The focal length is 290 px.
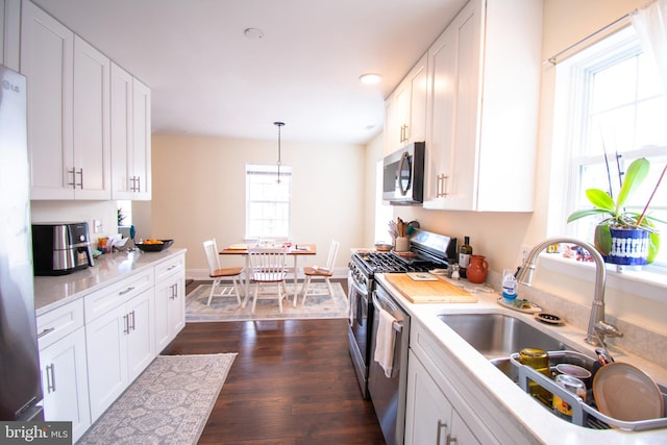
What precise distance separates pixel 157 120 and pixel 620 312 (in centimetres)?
486

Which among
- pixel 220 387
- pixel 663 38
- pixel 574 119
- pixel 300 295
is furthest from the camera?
pixel 300 295

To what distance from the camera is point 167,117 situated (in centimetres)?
385

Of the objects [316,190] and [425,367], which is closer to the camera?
[425,367]

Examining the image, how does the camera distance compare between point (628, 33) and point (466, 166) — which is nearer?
point (628, 33)

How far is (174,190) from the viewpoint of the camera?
5051 mm

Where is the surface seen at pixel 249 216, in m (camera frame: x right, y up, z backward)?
(-1.51, 0.11, -5.25)

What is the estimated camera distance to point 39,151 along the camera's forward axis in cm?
176

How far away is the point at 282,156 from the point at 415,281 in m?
4.02

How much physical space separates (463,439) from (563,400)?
0.33 m

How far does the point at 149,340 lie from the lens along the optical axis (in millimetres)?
2395

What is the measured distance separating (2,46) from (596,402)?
117 inches

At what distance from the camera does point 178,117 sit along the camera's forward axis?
3838 millimetres

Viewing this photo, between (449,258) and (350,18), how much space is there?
66.6 inches

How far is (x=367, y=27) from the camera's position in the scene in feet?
6.00

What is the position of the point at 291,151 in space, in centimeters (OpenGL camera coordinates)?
(-75, 126, -521)

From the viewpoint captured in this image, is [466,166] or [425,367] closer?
[425,367]

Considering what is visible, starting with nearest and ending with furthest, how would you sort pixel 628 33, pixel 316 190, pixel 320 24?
pixel 628 33
pixel 320 24
pixel 316 190

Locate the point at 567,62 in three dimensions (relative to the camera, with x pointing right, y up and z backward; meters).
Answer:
(1.06, 0.73, -1.33)

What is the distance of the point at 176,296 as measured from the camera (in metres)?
2.94

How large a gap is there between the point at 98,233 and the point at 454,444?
3.15 m

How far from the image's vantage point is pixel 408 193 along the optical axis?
7.13ft

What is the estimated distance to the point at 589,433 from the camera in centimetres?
65
